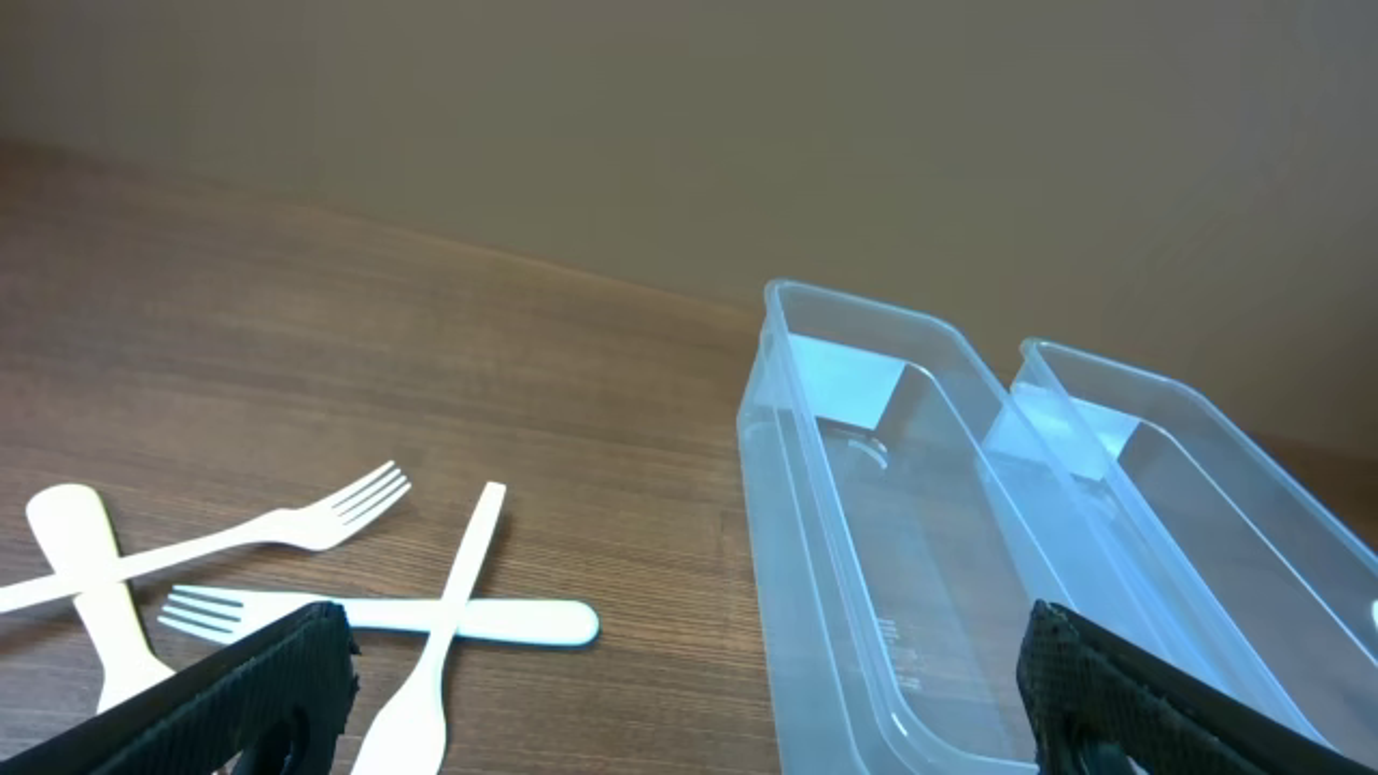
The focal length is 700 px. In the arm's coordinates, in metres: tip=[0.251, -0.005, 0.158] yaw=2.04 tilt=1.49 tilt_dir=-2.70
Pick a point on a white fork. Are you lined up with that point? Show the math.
White fork: pixel (313, 526)
Going straight down, the gripper lands: below the picture
Offset right in the picture ≈ -0.123 m
Offset up in the picture ≈ 0.162 m
Picture right, in the arm's axes = (cos(yaw), sin(yaw)) = (cos(2.04), sin(2.04)) = (-0.452, 0.892)
Picture up, in the arm's axes = (-sin(yaw), cos(yaw)) = (-0.892, -0.452)
Move = offset right * picture right + offset up * picture up = -0.123 * (-0.452, 0.892) + 0.162 * (-0.892, -0.452) = (-0.089, -0.183) m
Goal = tip + move = (0.251, -0.005) + (-0.089, -0.183) = (0.162, -0.188) m
Length of the move = sqrt((-0.089)^2 + (-0.183)^2) = 0.203 m
Lined up (within 0.02 m)? 0.203 >= 0.02, so no
